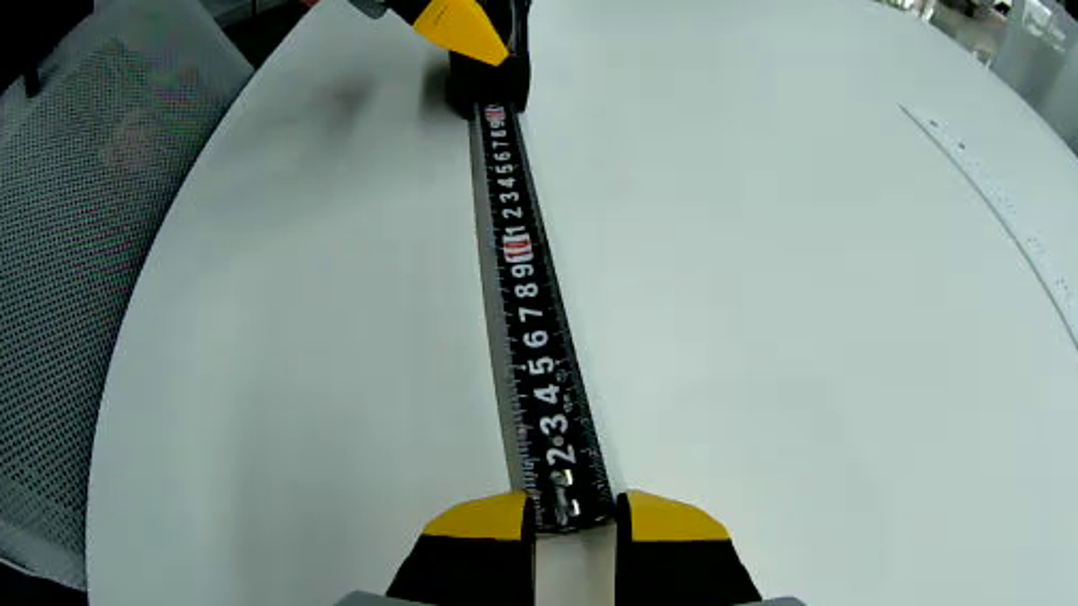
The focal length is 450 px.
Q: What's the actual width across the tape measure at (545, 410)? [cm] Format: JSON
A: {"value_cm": 2.6}
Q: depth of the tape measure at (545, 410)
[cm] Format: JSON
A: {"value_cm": 12.4}
